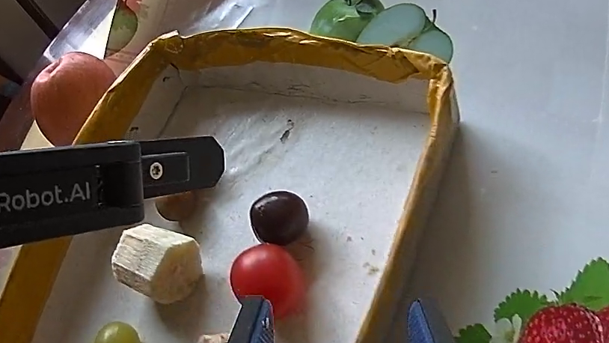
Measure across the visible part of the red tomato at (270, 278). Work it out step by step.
Physical size ~ 3.2 cm
Edge pixels: (236, 258), (303, 298)
Size in pixels = sqrt((303 - 236)**2 + (298 - 258)**2) = 78 px
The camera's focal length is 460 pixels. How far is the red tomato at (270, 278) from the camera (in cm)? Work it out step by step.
Distance from the camera = focal length * physical size / size in pixels = 460 * 3.2 / 78 = 18.9 cm
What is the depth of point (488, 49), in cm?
21.9
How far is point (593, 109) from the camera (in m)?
0.189
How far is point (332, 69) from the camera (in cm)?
22.7
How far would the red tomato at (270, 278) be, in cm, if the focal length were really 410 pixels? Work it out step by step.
Distance from the camera = focal length * physical size / size in pixels = 410 * 3.2 / 78 = 16.8 cm
